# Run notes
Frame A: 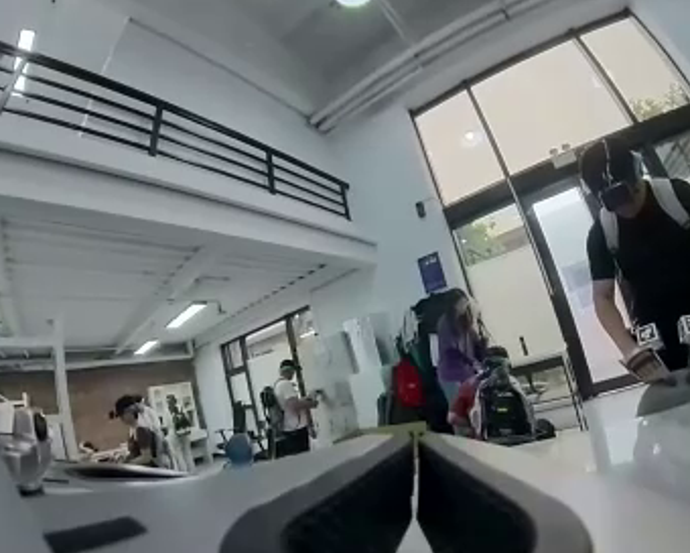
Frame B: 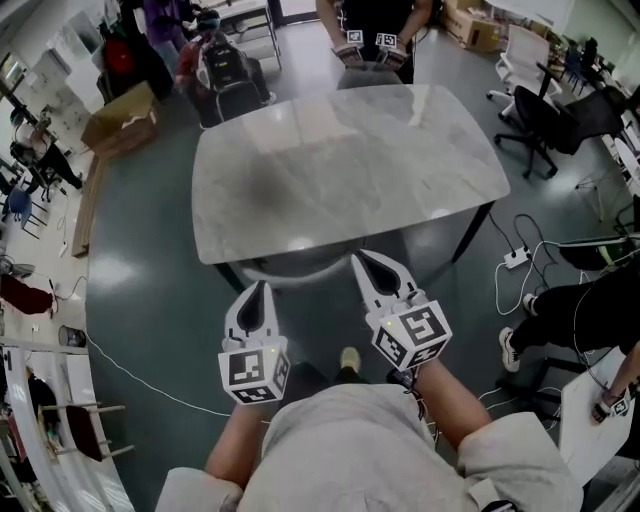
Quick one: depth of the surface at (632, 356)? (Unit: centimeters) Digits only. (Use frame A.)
66
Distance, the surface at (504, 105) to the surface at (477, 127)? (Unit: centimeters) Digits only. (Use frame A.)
48
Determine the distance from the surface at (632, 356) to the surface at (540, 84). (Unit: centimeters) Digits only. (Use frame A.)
411
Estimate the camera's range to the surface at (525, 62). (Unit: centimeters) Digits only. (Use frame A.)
330
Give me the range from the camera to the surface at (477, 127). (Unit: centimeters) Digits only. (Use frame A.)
368
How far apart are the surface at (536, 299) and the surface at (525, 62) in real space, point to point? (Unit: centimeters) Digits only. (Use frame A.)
335
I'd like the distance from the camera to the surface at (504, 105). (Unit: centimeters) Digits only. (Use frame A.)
346
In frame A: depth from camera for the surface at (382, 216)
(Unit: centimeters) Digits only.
423
